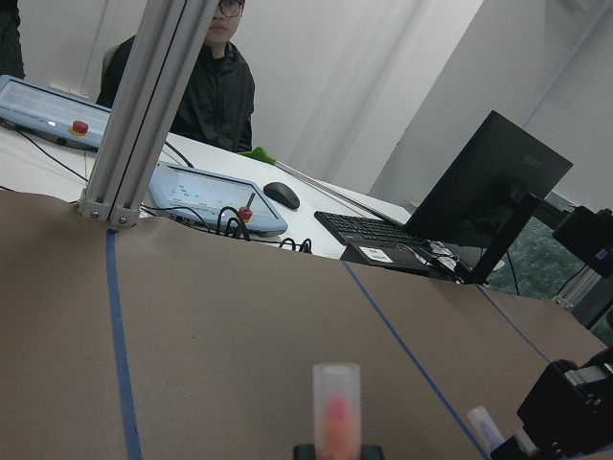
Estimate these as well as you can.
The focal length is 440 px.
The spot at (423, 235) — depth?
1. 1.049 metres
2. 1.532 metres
1
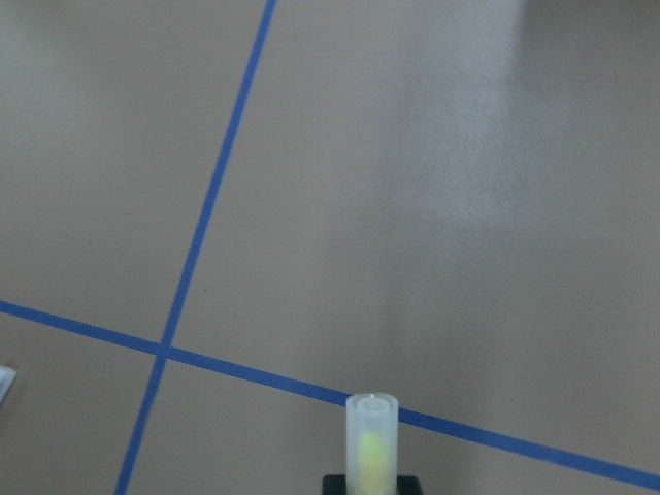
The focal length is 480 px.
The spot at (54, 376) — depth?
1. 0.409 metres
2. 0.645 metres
1
